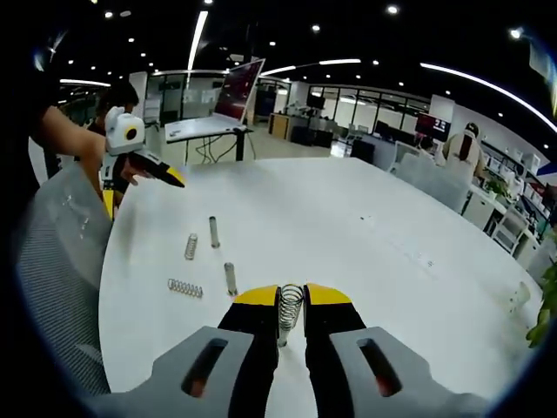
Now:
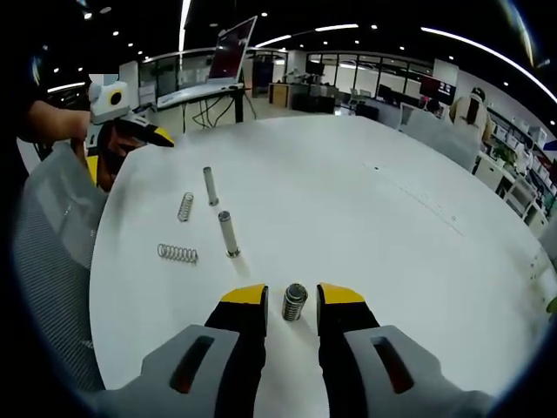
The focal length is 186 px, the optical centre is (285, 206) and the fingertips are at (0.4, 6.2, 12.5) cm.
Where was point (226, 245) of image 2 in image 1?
[227, 285]
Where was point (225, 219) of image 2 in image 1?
[230, 268]
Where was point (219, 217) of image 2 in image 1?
[225, 267]
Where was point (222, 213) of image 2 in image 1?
[227, 264]
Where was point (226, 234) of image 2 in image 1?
[228, 277]
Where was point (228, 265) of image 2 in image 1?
[228, 301]
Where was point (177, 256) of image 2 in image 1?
[185, 290]
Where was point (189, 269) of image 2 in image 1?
[194, 302]
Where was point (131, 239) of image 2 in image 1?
[141, 268]
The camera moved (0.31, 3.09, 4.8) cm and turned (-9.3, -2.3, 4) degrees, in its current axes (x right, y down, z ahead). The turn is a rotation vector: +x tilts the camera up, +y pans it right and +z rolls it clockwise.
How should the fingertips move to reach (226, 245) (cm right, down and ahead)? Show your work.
In image 1: (227, 285)
Lens distortion: too large to triangulate
Estimated depth: about 18.9 cm
Right of the camera: about -6.3 cm
Down from the camera: about 4.1 cm
Offset = (right, down, depth) - fingertips = (-6.3, 4.1, 18.9) - (0.4, 6.2, 12.5) = (-6.7, -2.1, 6.4) cm
Between the fingers? no
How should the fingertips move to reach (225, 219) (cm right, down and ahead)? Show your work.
In image 1: (230, 268)
Lens distortion: too large to triangulate
Estimated depth: about 16.3 cm
Right of the camera = (x - centre x) * depth / focal length = (225 - 285) * 16.3 / 186 = -5.3 cm
Down from the camera = (y - centre y) * depth / focal length = (219 - 206) * 16.3 / 186 = 1.1 cm
Offset = (right, down, depth) - fingertips = (-5.3, 1.1, 16.3) - (0.4, 6.2, 12.5) = (-5.7, -5.1, 3.8) cm
Between the fingers? no
